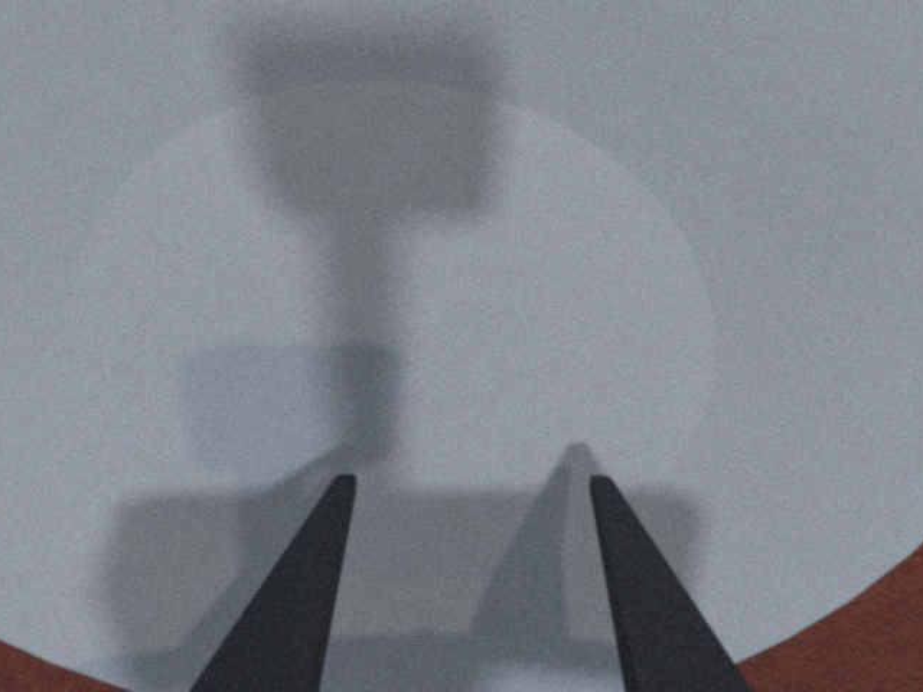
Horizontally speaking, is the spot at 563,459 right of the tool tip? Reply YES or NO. YES
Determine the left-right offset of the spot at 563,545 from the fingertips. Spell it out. one inch to the right
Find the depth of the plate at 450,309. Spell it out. five inches
